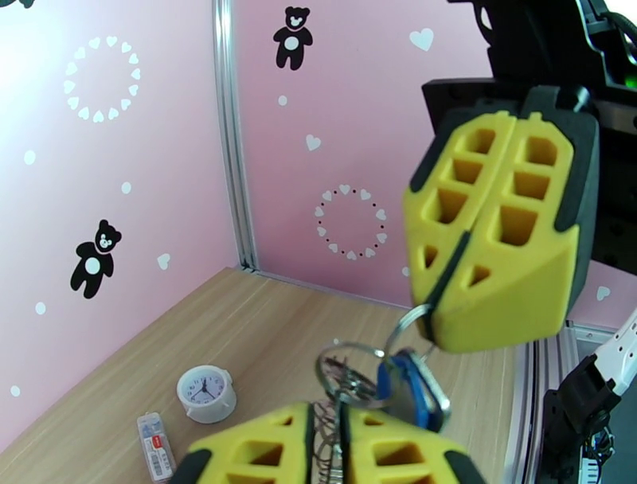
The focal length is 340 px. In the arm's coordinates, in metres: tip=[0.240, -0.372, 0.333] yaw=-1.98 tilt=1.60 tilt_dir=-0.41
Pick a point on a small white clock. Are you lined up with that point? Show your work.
Small white clock: pixel (206, 394)
Going straight down, the gripper lands: below the picture
Offset right in the picture ≈ -0.198 m
Offset up in the picture ≈ 0.242 m
Picture right, in the arm's axes = (cos(yaw), sin(yaw)) = (cos(-1.98), sin(-1.98)) = (-0.398, -0.917)
Picture up, in the arm's axes = (-sin(yaw), cos(yaw)) = (0.917, -0.398)
Move = offset right · picture right + offset up · picture up = -0.198 · (-0.398, -0.917) + 0.242 · (0.917, -0.398) = (0.301, 0.085) m
New position = tip + move = (0.240, -0.372) + (0.301, 0.085) = (0.541, -0.287) m
Distance to move = √(0.301² + 0.085²) = 0.313 m
Lined up (within 0.02 m)? 0.313 ≥ 0.02, so no
